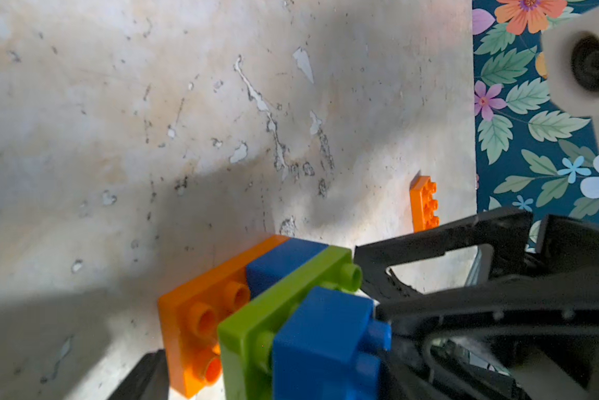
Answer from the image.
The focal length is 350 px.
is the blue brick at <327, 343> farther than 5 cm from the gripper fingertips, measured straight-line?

No.

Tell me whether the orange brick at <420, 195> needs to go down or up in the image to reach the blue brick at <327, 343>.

down

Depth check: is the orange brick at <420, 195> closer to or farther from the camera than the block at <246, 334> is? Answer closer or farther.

farther

